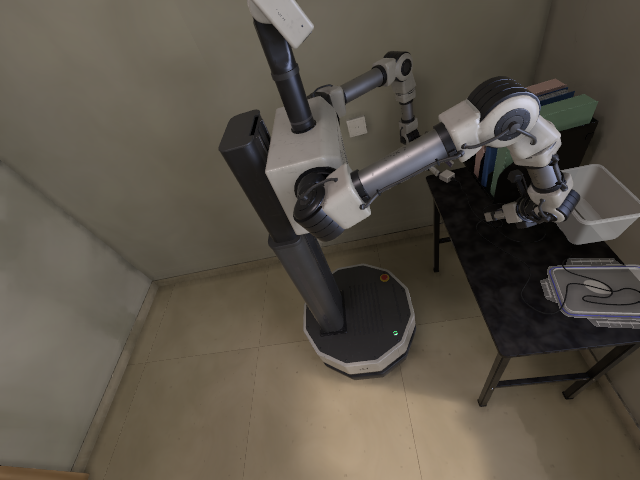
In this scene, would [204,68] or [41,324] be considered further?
[41,324]

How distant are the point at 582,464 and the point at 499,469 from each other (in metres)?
0.288

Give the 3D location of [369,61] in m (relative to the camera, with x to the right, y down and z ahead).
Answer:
(0.203, -0.730, 1.216)

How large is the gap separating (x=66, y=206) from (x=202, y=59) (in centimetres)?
128.4

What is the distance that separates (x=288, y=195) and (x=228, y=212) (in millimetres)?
1190

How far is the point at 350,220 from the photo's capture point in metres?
0.622

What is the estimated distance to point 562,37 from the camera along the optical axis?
41.89 inches

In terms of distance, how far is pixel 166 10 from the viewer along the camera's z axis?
1080 mm

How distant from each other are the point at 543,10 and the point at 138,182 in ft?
6.500

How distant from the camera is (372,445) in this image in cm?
132.1

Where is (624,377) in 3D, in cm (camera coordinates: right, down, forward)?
(113.0, 51.0, 110.3)

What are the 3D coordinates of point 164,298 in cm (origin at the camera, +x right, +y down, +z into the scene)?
(-119.4, 44.9, 228.2)

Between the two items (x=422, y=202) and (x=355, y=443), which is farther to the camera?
(x=422, y=202)

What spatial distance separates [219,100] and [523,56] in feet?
4.227

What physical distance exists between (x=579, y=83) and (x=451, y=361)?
123.7cm

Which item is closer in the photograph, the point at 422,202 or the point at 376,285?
the point at 376,285

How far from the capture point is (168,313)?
217.0 cm

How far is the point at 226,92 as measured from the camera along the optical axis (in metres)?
1.296

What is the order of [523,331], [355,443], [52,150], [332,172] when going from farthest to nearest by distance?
1. [52,150]
2. [355,443]
3. [523,331]
4. [332,172]

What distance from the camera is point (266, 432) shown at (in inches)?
58.06

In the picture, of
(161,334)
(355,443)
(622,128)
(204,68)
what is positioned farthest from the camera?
(161,334)

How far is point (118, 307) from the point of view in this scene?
79.10 inches

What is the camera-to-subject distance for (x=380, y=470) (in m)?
1.257
